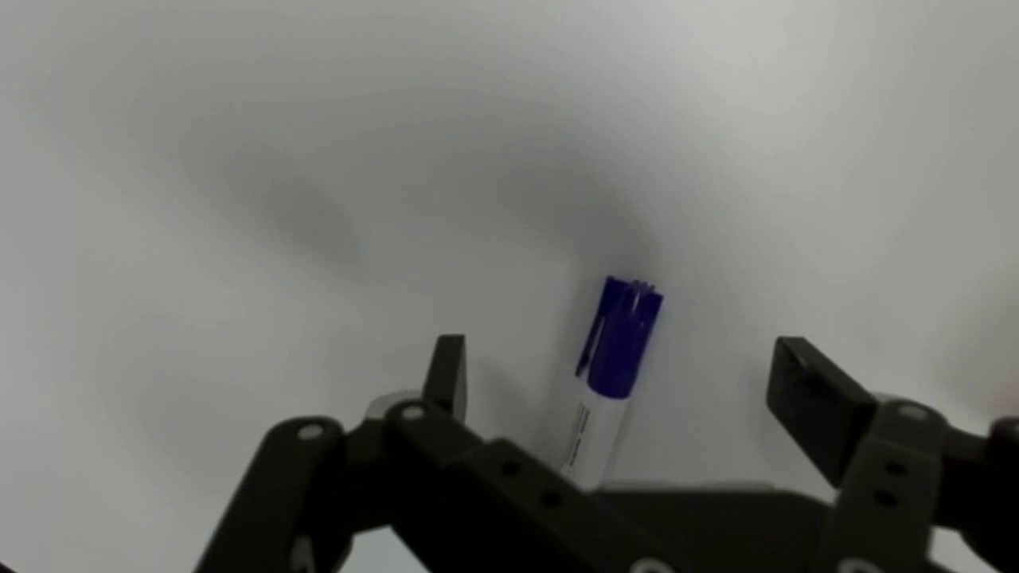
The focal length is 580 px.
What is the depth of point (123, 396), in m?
0.223
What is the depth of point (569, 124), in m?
0.178
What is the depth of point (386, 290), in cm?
20.0
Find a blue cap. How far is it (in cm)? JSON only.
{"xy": [631, 301], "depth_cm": 18.3}
